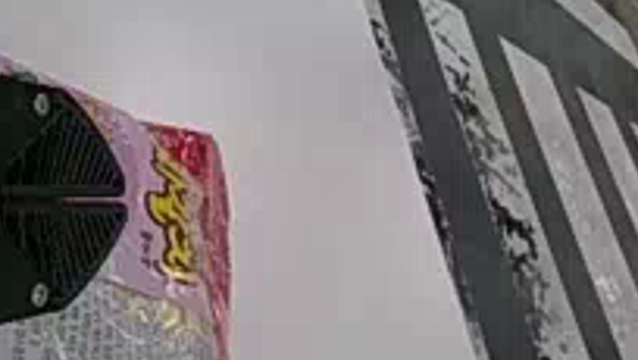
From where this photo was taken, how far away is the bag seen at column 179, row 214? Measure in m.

0.27m

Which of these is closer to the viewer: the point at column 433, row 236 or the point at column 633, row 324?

the point at column 433, row 236

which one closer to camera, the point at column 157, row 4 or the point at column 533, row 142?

the point at column 157, row 4

